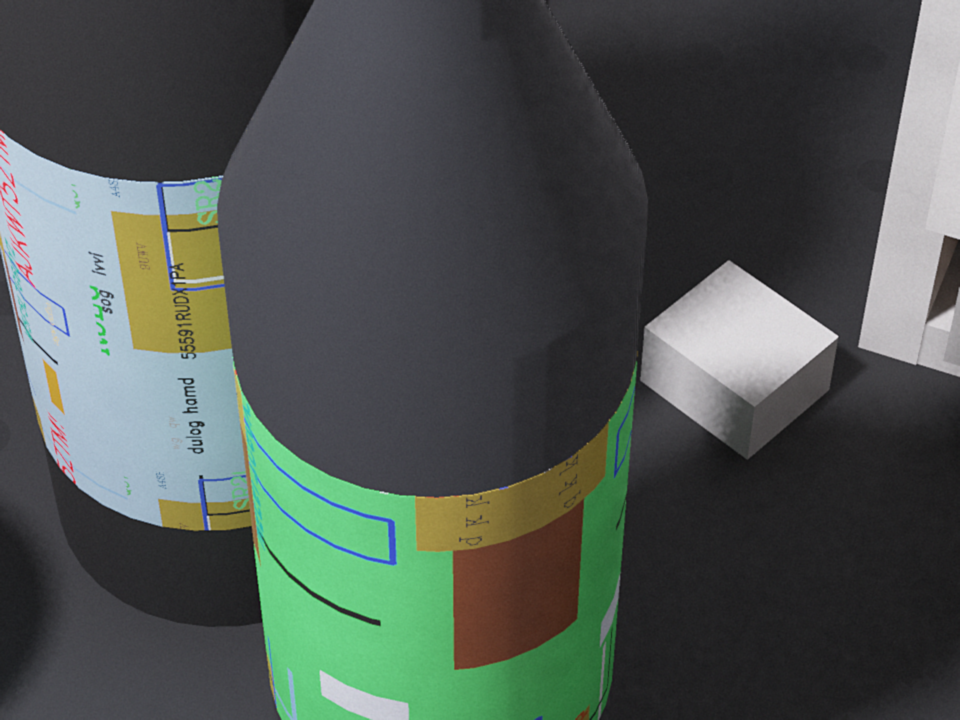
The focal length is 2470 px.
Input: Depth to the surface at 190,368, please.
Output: roughly 0.525 m
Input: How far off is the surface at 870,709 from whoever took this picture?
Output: roughly 0.586 m
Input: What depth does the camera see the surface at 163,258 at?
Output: roughly 0.498 m
